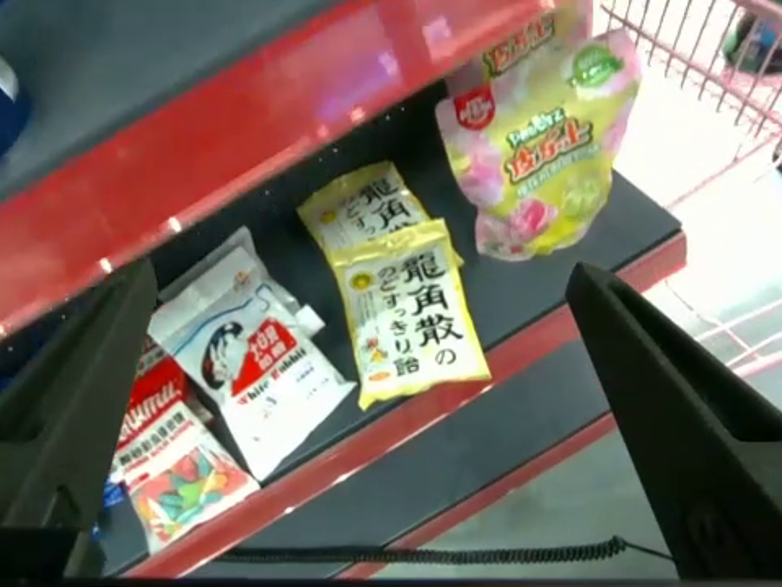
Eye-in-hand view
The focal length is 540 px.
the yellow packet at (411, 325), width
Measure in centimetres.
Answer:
12.2 centimetres
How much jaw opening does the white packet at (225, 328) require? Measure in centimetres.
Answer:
11.6 centimetres
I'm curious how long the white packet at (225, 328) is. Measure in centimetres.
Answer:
20.9 centimetres
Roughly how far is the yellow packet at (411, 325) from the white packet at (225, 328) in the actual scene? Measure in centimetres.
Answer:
19.7 centimetres
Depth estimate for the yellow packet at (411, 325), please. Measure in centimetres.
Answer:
55.1 centimetres
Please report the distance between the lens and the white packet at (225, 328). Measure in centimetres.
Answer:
58.0 centimetres
